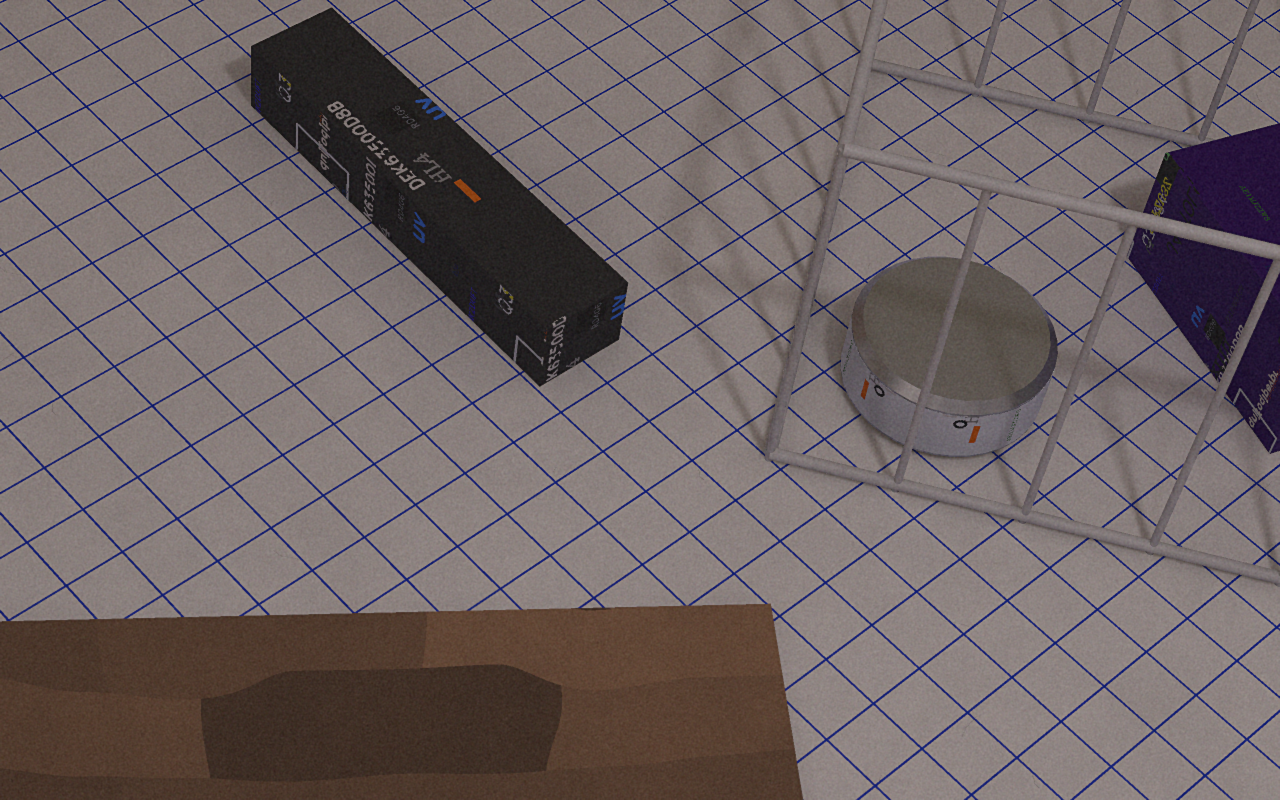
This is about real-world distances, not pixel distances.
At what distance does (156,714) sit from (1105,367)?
424mm

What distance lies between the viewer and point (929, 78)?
120.4 cm

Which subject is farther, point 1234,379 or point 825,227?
point 1234,379

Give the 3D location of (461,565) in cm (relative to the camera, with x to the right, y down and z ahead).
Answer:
(-6.8, 6.3, 100.8)

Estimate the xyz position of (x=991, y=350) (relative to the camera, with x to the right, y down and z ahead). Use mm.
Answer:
(142, -20, 1061)

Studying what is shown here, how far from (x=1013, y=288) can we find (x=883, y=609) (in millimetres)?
156

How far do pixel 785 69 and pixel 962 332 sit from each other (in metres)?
0.20

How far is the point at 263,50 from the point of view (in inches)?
44.12

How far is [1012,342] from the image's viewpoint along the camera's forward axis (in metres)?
1.06

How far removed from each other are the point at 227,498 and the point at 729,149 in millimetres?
291

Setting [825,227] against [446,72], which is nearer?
[825,227]

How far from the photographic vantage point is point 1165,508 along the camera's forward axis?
3.369 feet

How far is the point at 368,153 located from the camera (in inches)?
42.88

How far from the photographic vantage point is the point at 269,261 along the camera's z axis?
109.5 centimetres

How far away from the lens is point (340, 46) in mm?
1127

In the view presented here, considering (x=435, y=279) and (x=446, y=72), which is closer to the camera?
(x=435, y=279)

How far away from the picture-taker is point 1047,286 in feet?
3.73

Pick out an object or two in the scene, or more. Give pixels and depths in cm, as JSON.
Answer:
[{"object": "box", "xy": [438, 196], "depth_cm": 107.8}]
